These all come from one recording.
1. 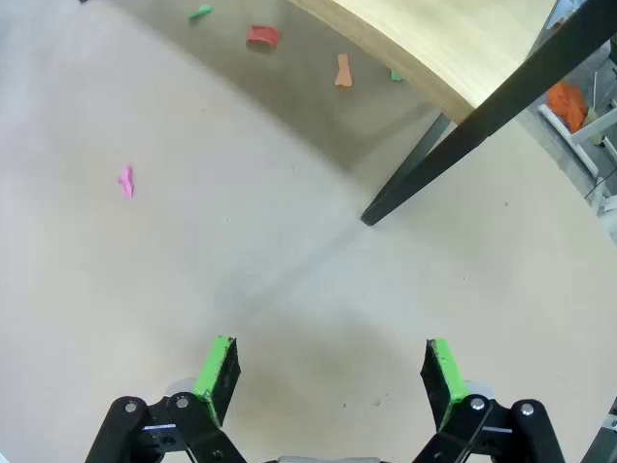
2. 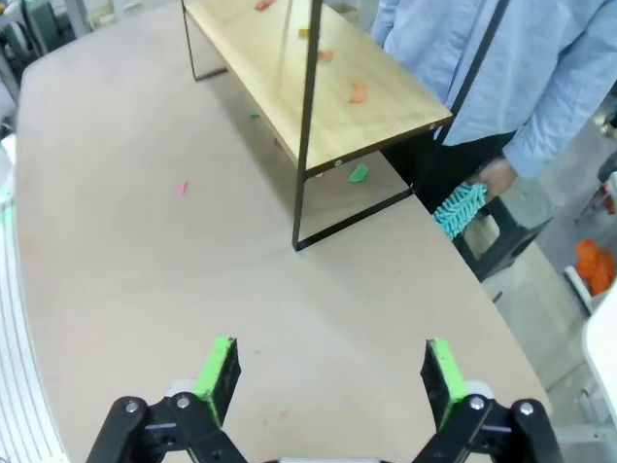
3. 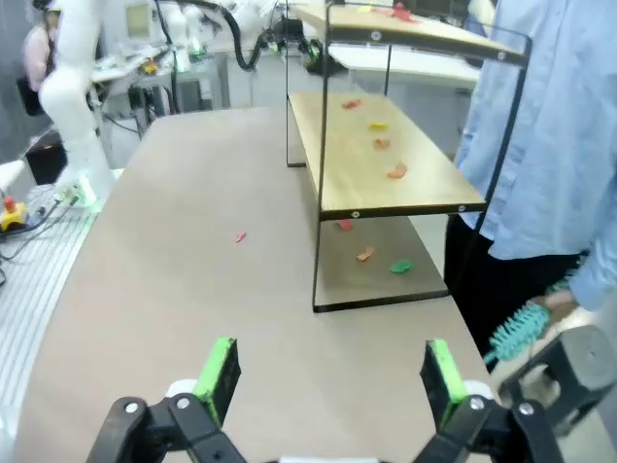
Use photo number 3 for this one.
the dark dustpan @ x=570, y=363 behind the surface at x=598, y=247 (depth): 37 cm
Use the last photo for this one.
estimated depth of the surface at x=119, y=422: 8 cm
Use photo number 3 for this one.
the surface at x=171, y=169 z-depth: 75 cm
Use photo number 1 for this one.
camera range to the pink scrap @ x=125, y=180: 25 cm
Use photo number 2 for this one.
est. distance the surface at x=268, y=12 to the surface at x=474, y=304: 51 cm
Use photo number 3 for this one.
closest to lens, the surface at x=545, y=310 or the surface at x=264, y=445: The surface at x=264, y=445
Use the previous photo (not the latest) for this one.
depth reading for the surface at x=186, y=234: 45 cm
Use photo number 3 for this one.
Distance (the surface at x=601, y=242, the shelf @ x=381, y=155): 39 cm
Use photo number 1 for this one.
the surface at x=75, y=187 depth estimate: 25 cm
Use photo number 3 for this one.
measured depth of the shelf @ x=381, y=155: 45 cm
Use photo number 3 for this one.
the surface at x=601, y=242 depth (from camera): 42 cm
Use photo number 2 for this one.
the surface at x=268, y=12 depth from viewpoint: 45 cm
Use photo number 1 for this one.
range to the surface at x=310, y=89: 28 cm
